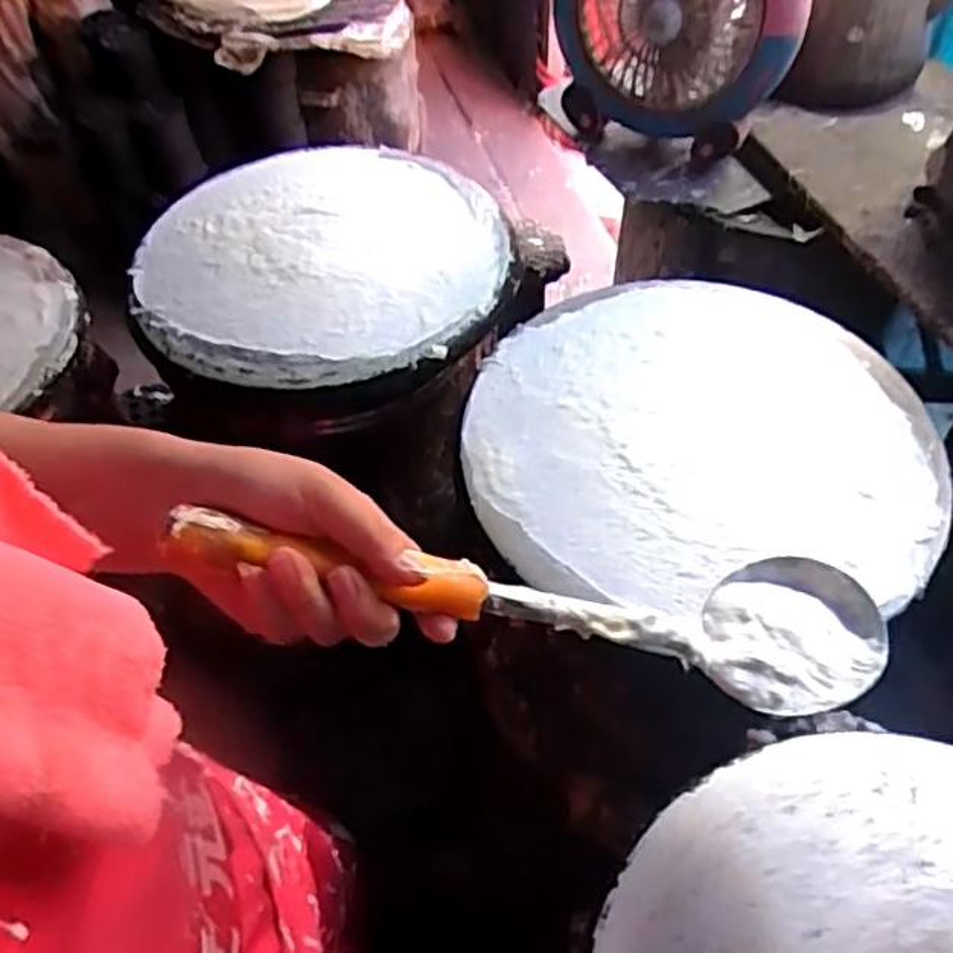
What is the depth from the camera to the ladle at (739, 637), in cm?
41.4
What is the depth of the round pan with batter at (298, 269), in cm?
84.7
